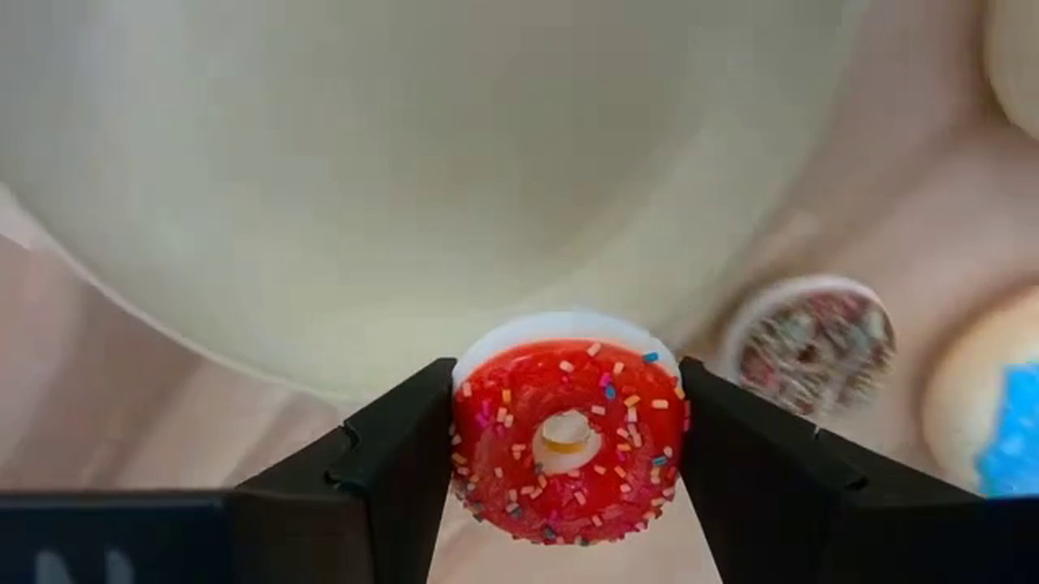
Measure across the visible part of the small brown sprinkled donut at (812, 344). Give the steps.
True size ≈ 4.6 cm
Opposite edges: (743, 306), (879, 374)
Apparent size = √((879 − 743)² + (374 − 306)²) = 152 px
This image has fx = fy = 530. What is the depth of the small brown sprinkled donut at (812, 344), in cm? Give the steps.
Distance = focal length × true size ÷ apparent size = 530 × 4.6 ÷ 152 = 16.0 cm
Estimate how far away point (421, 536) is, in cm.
8.1
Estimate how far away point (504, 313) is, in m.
0.154
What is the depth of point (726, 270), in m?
0.165
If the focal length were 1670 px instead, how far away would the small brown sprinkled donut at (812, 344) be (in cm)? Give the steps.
Distance = focal length × true size ÷ apparent size = 1670 × 4.6 ÷ 152 = 50.5 cm
